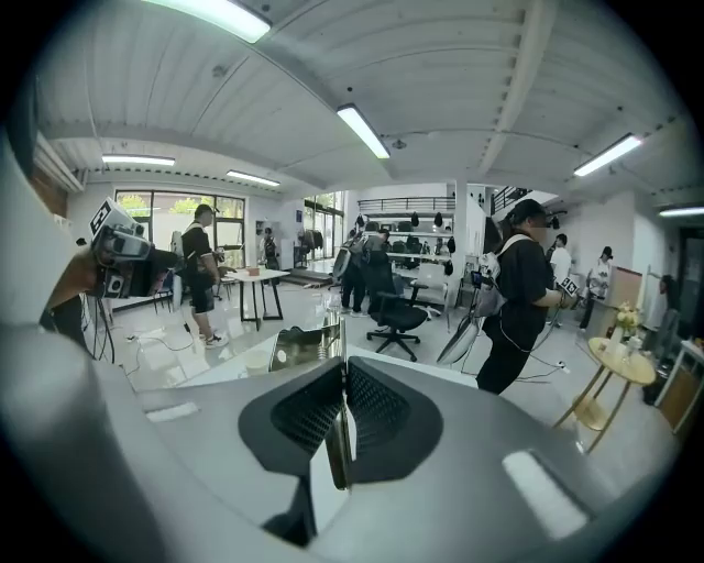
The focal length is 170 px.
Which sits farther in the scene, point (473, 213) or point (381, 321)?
point (473, 213)

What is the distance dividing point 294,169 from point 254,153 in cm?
106.2

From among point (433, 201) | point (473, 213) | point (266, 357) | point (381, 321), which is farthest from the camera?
point (433, 201)

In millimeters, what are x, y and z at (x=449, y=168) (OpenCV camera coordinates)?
(2022, -2172, 2697)

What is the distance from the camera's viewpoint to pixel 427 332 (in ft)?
7.04

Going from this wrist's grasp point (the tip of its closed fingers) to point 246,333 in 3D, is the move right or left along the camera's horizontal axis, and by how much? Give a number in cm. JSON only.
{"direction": "left", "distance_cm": 139.1}

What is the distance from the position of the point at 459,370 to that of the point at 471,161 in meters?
3.39

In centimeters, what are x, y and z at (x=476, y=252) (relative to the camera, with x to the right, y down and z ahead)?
(373.3, -72.3, 413.0)

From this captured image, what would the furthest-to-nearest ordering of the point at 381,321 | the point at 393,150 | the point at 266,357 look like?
the point at 393,150 > the point at 381,321 > the point at 266,357

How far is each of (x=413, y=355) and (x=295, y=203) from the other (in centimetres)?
579.7

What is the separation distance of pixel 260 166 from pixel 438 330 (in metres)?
4.13

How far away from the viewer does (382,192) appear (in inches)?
304.95

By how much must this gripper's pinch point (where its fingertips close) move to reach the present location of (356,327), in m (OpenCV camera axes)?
(0.128, 0.643, 2.161)

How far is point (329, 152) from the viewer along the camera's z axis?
2.54m

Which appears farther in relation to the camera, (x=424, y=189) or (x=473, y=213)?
(x=424, y=189)

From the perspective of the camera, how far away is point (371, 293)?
1.76 meters

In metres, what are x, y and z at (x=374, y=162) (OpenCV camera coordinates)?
(0.525, -2.299, 2.933)

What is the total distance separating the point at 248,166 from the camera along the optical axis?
116.38 inches

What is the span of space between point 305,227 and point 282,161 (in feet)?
9.21

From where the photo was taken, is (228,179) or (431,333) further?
(228,179)

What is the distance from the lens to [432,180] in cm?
295.5

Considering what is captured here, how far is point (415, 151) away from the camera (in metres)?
2.36

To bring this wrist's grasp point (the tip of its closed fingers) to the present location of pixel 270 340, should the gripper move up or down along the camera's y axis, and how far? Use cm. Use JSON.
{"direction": "down", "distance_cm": 21.3}

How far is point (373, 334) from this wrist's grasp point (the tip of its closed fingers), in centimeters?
196.1

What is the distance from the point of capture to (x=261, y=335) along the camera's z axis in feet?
6.65

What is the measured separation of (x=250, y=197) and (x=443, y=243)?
528.8 cm

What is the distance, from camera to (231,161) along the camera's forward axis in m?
2.58
